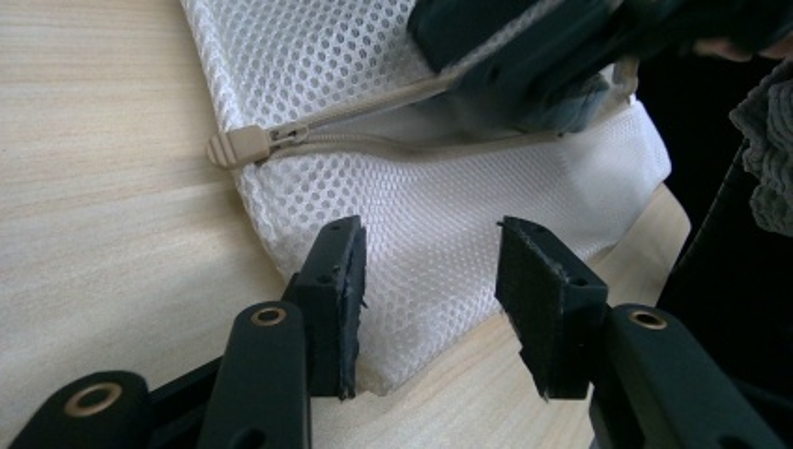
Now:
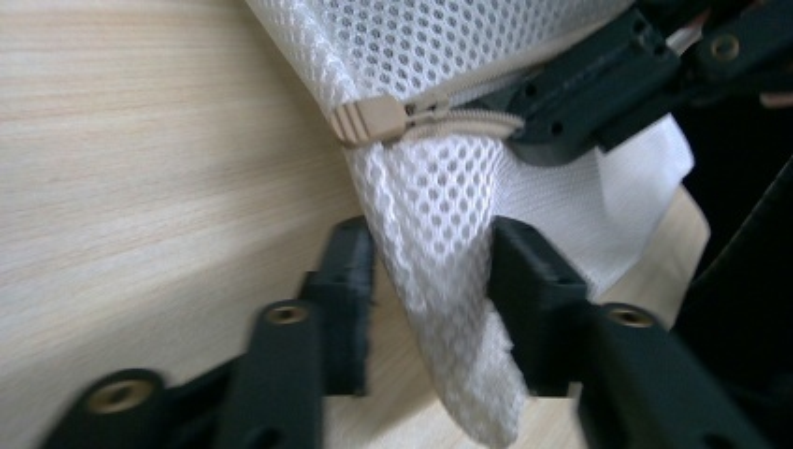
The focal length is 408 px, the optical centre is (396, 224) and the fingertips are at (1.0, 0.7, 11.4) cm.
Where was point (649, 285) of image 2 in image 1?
[629, 269]
